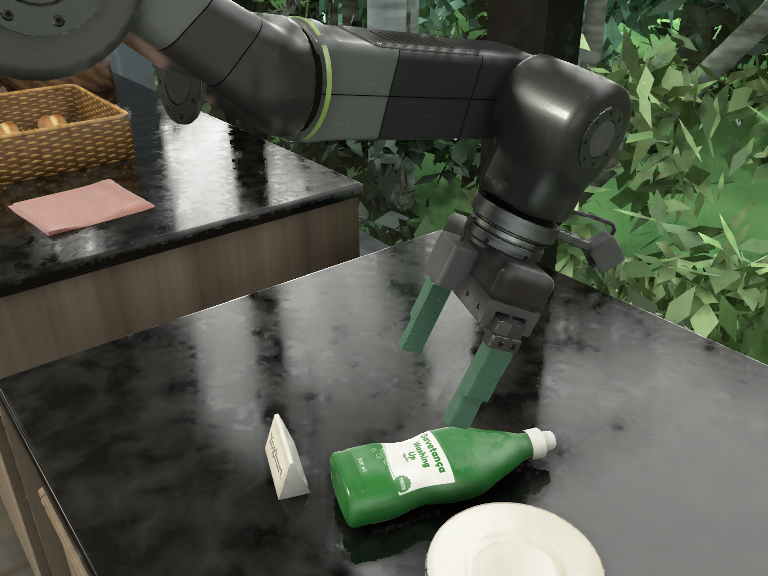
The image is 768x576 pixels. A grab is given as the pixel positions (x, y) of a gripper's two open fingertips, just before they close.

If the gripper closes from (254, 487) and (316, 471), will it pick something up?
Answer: Yes

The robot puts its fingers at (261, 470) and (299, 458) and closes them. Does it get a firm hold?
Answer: Yes

